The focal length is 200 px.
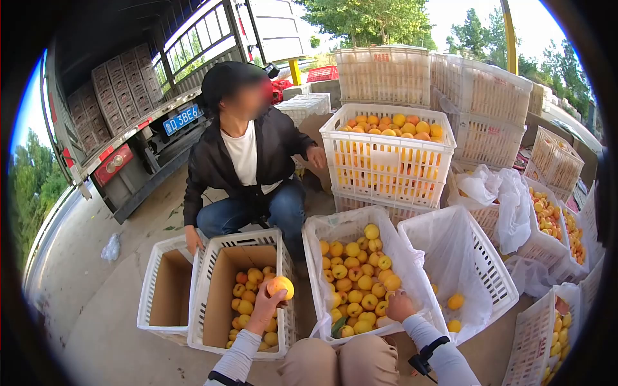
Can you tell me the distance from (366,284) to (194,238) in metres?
0.737

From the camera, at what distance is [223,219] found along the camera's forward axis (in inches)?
30.24

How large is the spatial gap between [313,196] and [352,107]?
2.163 feet

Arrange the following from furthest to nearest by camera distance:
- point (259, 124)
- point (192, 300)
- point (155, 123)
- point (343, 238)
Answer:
point (155, 123) > point (343, 238) > point (259, 124) > point (192, 300)

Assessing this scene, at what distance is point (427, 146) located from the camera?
1.784ft

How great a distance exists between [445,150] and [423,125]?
0.765 feet

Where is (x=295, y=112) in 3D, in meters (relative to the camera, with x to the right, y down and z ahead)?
(-0.098, -0.583, 1.243)

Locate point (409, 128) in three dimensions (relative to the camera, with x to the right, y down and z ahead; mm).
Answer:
(421, -295, 718)

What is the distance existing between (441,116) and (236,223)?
3.440 ft

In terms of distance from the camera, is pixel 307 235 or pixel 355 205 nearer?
pixel 307 235

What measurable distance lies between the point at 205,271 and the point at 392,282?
2.363ft

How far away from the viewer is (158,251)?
78.8cm

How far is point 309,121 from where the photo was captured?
46.55 inches

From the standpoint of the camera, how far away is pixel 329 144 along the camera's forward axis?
725 millimetres

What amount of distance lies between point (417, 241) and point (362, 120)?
1.976ft

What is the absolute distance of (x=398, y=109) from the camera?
0.781 metres

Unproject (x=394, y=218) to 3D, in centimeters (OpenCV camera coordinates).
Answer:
(38.0, 8.8, 82.3)

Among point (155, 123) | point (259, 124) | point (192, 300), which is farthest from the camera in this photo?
point (155, 123)

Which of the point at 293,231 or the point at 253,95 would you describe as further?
the point at 293,231

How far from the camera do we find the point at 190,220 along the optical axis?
2.395ft

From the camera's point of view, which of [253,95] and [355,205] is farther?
[355,205]

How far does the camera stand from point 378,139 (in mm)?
617

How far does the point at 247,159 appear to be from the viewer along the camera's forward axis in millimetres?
745
